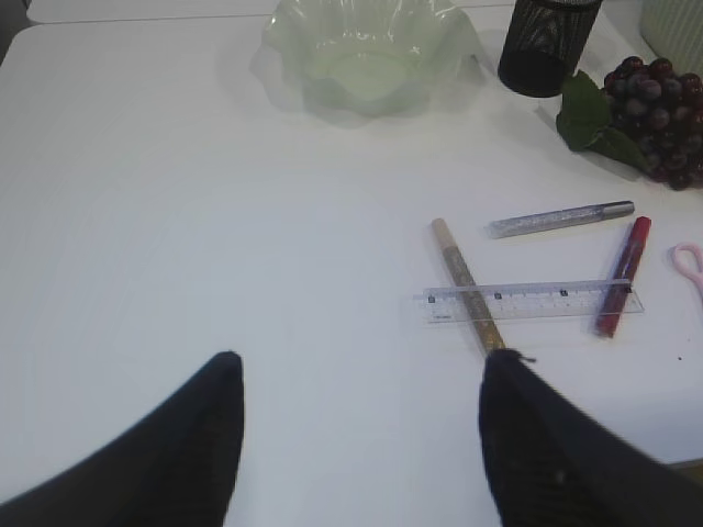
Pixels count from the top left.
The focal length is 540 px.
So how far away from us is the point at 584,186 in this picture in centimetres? I'd estimate 50.2cm.
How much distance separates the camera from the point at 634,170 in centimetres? Maybe 51.6cm.
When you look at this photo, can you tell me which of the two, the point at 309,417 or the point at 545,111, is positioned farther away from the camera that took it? I think the point at 545,111.
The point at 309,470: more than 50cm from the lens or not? no
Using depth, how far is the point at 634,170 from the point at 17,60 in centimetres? 65.5cm or so.
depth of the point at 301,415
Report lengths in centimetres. I'd estimate 35.8cm.
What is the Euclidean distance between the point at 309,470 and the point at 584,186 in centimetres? They're about 35.1cm apart.
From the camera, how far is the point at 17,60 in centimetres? Looks like 59.9cm.
